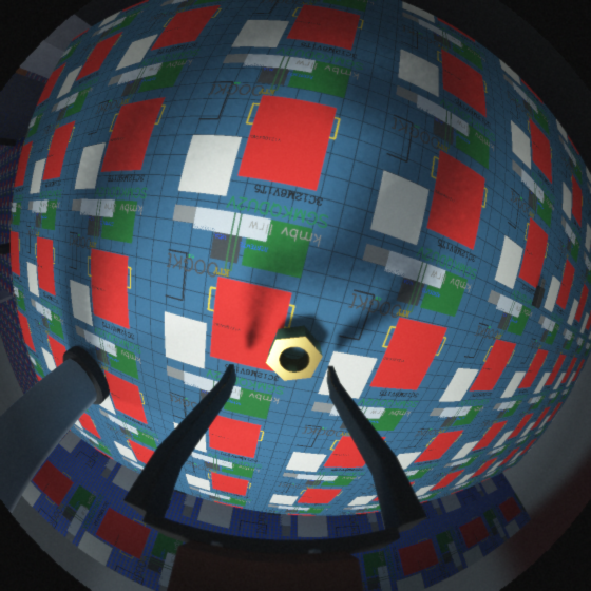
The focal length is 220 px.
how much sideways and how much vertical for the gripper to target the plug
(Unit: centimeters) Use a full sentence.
For the TCP to aim directly at the plug, the required in-plane correction is 32.8 cm to the right and 5.9 cm up.
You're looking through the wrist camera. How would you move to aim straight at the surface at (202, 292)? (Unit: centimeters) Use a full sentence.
To aim the arm at the surface at (202, 292), jog it 6.6 cm to the left and 5.6 cm up.
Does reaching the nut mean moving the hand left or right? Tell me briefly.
The nut is positioned to the gripper's right.
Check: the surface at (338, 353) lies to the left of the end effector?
Nope
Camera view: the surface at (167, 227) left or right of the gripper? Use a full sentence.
For alignment with the surface at (167, 227), the direction of travel is left.
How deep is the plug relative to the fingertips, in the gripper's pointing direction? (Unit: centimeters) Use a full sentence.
Looking down the gripper's axis, the fingertips are behind the plug by 1.8 cm.
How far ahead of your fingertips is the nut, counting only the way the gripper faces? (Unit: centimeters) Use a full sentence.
Along the gripper's pointing direction, the nut lies ahead of the fingertips by 1.8 cm.
